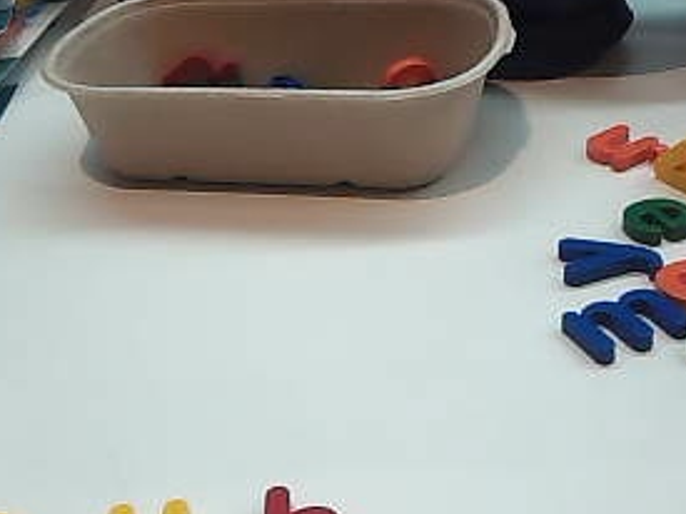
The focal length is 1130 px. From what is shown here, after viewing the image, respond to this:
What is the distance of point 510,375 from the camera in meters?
0.34

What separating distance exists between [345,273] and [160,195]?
4.03 inches

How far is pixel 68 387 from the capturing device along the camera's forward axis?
35.8cm

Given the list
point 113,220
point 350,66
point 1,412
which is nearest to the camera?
point 1,412

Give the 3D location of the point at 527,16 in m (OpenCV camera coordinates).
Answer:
(0.082, -0.107, 0.512)

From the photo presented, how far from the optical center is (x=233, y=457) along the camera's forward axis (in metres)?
0.32

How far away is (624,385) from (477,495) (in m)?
0.06

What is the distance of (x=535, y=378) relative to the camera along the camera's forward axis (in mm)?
343

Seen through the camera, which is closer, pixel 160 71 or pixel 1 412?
pixel 1 412

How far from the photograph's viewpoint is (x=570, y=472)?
0.31 meters

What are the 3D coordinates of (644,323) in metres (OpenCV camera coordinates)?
(0.092, 0.020, 0.351)

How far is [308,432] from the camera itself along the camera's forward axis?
0.33 meters

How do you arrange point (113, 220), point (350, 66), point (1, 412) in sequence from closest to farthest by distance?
point (1, 412)
point (113, 220)
point (350, 66)

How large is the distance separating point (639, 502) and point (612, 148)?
192 mm

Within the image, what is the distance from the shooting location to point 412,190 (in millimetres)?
448

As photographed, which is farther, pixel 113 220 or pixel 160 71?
pixel 160 71

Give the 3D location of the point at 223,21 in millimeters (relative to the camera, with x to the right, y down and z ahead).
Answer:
(-55, -108, 522)

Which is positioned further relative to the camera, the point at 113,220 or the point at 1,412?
the point at 113,220

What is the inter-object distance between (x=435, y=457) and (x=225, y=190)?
184mm

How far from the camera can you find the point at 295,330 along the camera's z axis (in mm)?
374

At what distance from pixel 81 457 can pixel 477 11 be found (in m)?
0.26

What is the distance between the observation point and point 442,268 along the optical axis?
0.40 metres
